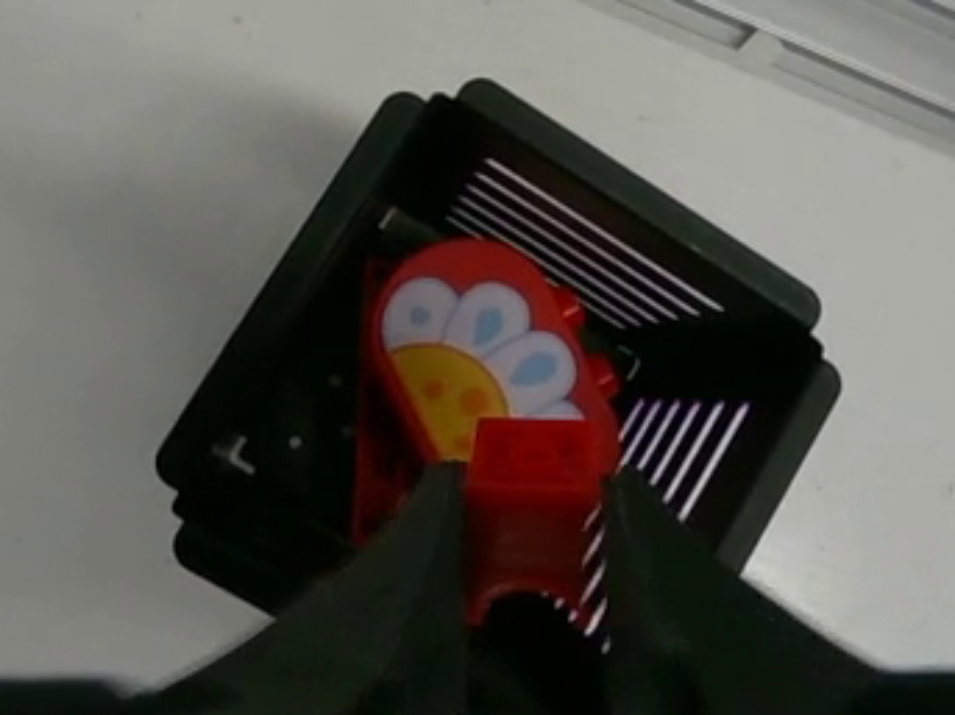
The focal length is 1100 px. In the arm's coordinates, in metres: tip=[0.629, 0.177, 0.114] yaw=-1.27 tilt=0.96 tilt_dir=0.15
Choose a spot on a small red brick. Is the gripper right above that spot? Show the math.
Small red brick: at (541, 463)
Spot straight below the gripper: (534, 480)
Offset right in the image: about -0.002 m
Offset up in the image: about 0.003 m
Image right, in the arm's axes = (cos(yaw), sin(yaw)) = (cos(-1.27), sin(-1.27)) = (0.296, -0.955)
Image up, in the arm's axes = (-sin(yaw), cos(yaw)) = (0.955, 0.296)
Move = offset right * image right + offset up * image up = -0.002 * (0.296, -0.955) + 0.003 * (0.955, 0.296) = (0.002, 0.003) m
Target = tip + move = (0.629, 0.177) + (0.002, 0.003) = (0.631, 0.180) m
Length of the move = sqrt(0.002^2 + 0.003^2) = 0.004 m
Lined up (within 0.02 m)? 0.004 < 0.02, so yes
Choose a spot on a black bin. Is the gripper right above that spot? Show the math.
Black bin: at (263, 338)
Spot straight below the gripper: (534, 480)
Offset right in the image: about -0.036 m
Offset up in the image: about 0.021 m
Image right, in the arm's axes = (cos(yaw), sin(yaw)) = (cos(-1.27), sin(-1.27)) = (0.296, -0.955)
Image up, in the arm's axes = (-sin(yaw), cos(yaw)) = (0.955, 0.296)
Move = offset right * image right + offset up * image up = -0.036 * (0.296, -0.955) + 0.021 * (0.955, 0.296) = (0.009, 0.041) m
Target = tip + move = (0.629, 0.177) + (0.009, 0.041) = (0.638, 0.218) m
Length of the move = sqrt(0.009^2 + 0.041^2) = 0.042 m
Lined up (within 0.02 m)? 0.042 >= 0.02, so no
